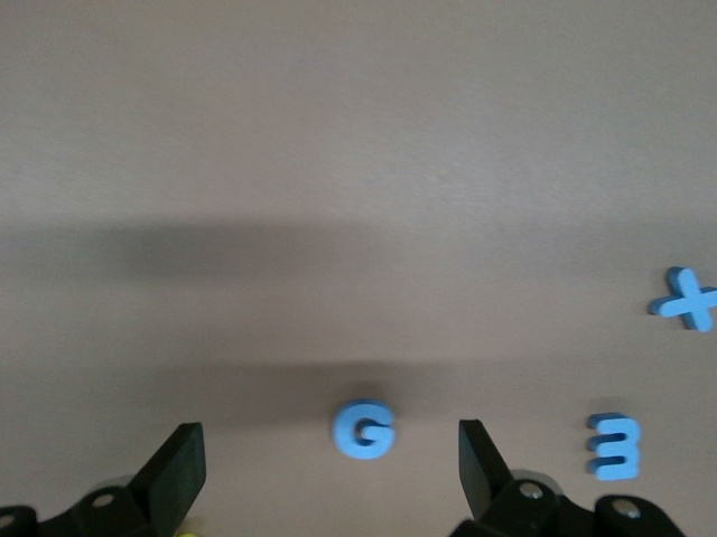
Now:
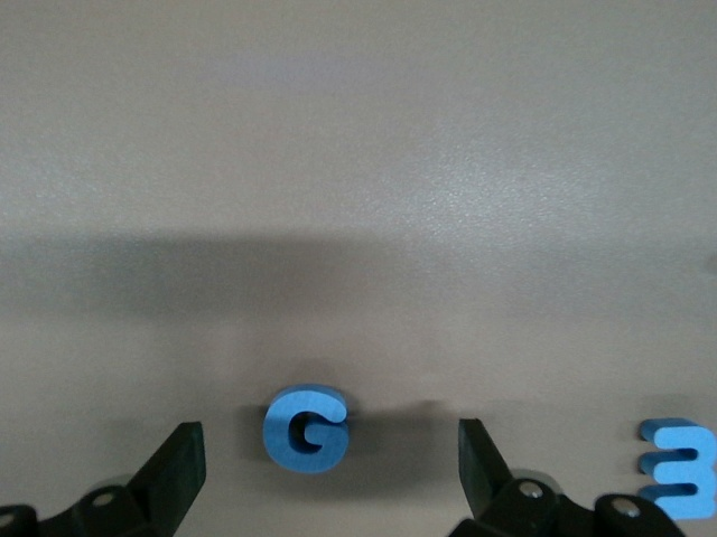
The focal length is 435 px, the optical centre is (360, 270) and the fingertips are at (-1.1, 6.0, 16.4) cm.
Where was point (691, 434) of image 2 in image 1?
[623, 423]
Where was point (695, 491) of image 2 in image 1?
[624, 461]
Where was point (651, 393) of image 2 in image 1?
[597, 396]
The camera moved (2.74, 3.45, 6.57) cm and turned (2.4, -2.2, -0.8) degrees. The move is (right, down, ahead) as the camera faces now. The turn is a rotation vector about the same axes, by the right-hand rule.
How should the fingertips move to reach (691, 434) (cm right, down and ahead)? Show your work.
Same point in image 1: (623, 423)
Lens distortion: small
With the camera's turn undone = (623, 423) rotated by (-2.4, 2.2, 0.8) degrees = (649, 452)
Parallax in x = 649 - 691 = -42 px
Pixels from centre = 649 - 360 = 289 px
Depth = (focal length · move right - pixels from centre · move ahead) / parallax = (435 · 2.74 - 289 · 6.57) / (-42) = (1191.9 - 1898.73) / (-42) = -706.83 / (-42) = 16.8 cm
Right of the camera ≈ 12.9 cm
Down from the camera ≈ 6.5 cm
From the fingertips = (right, down, depth) - fingertips = (12.9, 6.5, 16.8) - (-1.1, 6.0, 16.4) = (14.0, 0.5, 0.4) cm
Between the fingers? no
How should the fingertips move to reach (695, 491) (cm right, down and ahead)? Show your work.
Same point in image 1: (624, 461)
Lens distortion: small
With the camera's turn undone = (624, 461) rotated by (-2.4, 2.2, 0.8) degrees = (650, 492)
Parallax in x = 650 - 695 = -45 px
Pixels from centre = 650 - 360 = 290 px
Depth = (focal length · move right - pixels from centre · move ahead) / parallax = (435 · 2.74 - 290 · 6.57) / (-45) = (1191.9 - 1905.3) / (-45) = -713.4 / (-45) = 15.9 cm
Right of the camera = (x - centre x) · depth / focal length = (695 - 360) · 15.9 / 435 = 12.2 cm
Down from the camera = (y - centre y) · depth / focal length = (491 - 270) · 15.9 / 435 = 8.1 cm
From the fingertips = (right, down, depth) - fingertips = (12.2, 8.1, 15.9) - (-1.1, 6.0, 16.4) = (13.3, 2.1, -0.5) cm
Between the fingers? no
